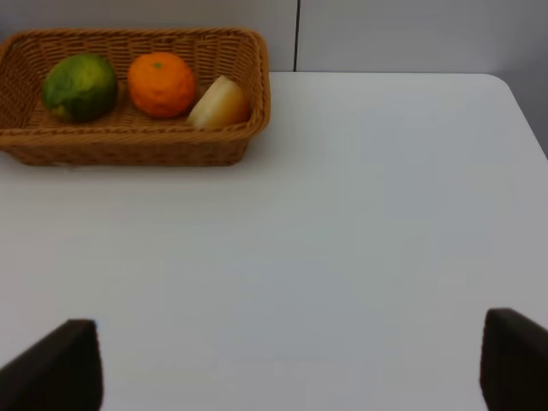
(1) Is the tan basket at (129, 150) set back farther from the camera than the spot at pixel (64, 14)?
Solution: Nope
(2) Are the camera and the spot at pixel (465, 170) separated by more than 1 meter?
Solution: Nope
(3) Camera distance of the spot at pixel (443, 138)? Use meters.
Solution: Depth: 0.590 meters.
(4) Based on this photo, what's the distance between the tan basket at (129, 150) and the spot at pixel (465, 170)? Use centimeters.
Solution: 34.8 centimeters
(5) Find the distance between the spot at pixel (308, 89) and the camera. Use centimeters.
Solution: 65.5 centimeters.
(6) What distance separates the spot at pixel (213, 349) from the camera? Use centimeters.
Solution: About 40.5 centimeters from the camera.
